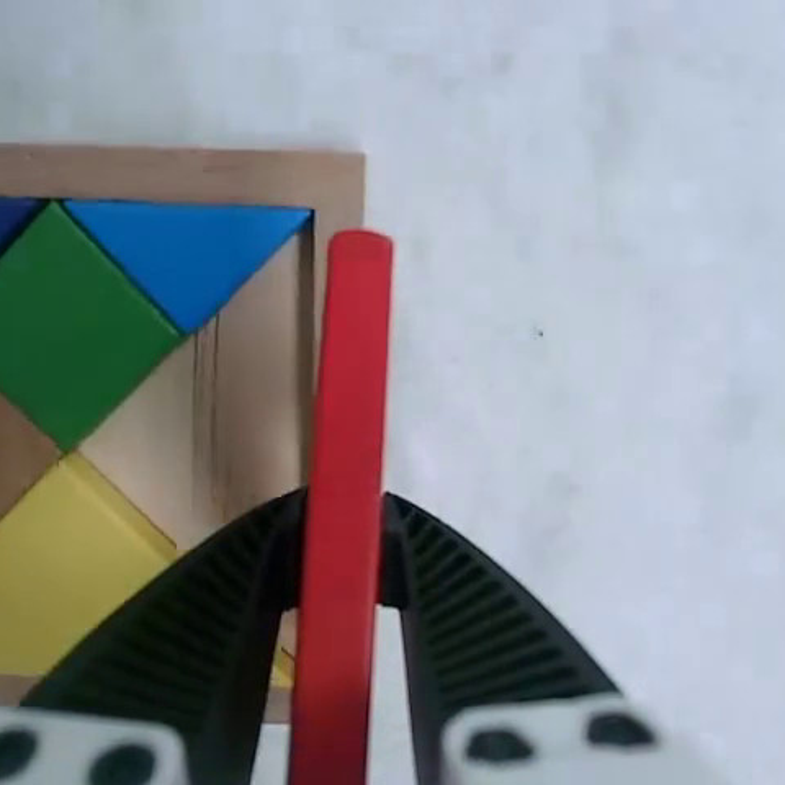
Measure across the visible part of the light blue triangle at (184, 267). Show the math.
Physical size ~ 2.3 cm
Opposite edges: (182, 331), (187, 205)
Size in pixels = sqrt((187 - 182)**2 + (331 - 205)**2) = 126 px
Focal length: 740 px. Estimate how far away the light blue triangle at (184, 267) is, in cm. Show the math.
Distance = focal length * physical size / size in pixels = 740 * 2.3 / 126 = 13.5 cm
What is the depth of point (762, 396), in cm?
14.7
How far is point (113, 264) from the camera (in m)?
0.14
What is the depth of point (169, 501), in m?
0.16
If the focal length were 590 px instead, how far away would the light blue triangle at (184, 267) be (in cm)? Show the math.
Distance = focal length * physical size / size in pixels = 590 * 2.3 / 126 = 10.8 cm
